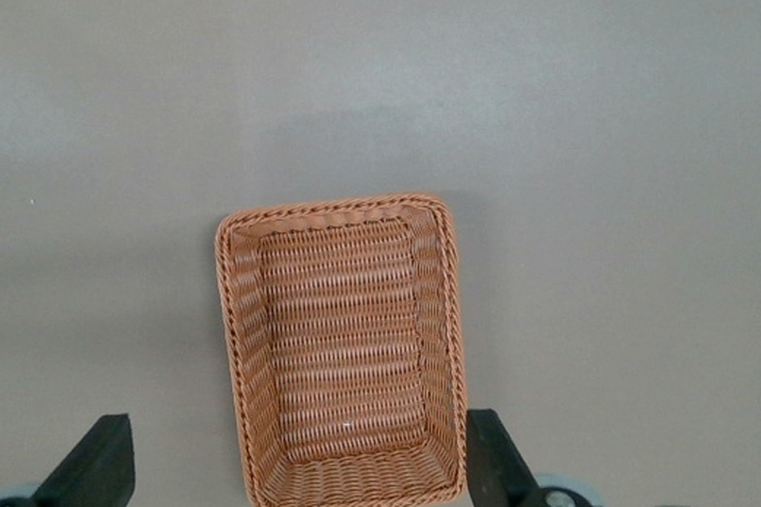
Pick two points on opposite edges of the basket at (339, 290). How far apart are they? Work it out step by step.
Actual size ≈ 23.9 cm
Edge pixels: (231, 368), (461, 345)
Size in pixels = sqrt((461 - 231)^2 + (368 - 345)^2) = 231 px
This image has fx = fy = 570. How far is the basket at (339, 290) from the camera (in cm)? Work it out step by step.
Depth = focal length * actual size / size in pixels = 570 * 23.9 / 231 = 59.0 cm
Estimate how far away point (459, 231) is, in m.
0.629
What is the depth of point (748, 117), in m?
0.613
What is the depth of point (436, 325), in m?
0.601
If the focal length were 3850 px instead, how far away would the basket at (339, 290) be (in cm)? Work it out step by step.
Depth = focal length * actual size / size in pixels = 3850 * 23.9 / 231 = 398.3 cm
